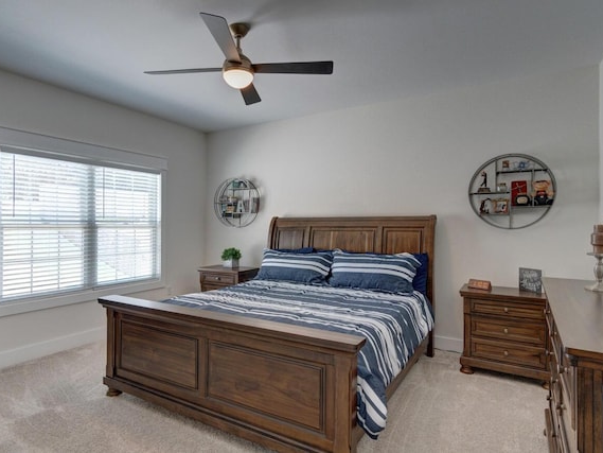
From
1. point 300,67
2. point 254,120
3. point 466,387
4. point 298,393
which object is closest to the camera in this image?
point 298,393

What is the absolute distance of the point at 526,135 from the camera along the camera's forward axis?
3317mm

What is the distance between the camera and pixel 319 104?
404cm

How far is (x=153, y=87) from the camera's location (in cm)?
354

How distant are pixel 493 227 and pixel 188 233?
3813mm

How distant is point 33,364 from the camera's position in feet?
10.5

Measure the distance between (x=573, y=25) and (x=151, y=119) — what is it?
4265 mm

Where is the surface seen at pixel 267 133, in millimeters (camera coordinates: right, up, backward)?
(-457, 1246, -4762)

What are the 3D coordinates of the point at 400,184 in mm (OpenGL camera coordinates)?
(1065, 459, -3886)

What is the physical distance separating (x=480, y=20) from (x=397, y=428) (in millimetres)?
2700

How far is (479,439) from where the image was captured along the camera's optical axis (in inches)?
84.9

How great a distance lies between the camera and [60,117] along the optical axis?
356 centimetres

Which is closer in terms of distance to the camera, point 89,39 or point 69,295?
point 89,39

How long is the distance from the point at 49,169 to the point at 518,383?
4.68 m

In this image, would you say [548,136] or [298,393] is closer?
[298,393]

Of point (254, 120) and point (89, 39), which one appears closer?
point (89, 39)

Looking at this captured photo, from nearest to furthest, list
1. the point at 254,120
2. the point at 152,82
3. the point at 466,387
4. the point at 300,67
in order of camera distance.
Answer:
the point at 300,67 → the point at 466,387 → the point at 152,82 → the point at 254,120

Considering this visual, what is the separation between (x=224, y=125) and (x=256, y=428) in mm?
3954

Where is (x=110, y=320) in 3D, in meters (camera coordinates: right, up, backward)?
(-1.43, -0.71, -2.65)

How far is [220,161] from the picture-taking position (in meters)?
5.18

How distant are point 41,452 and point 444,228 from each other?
11.8 feet

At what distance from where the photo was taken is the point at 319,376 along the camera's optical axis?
181cm

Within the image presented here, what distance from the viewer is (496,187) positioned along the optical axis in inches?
134
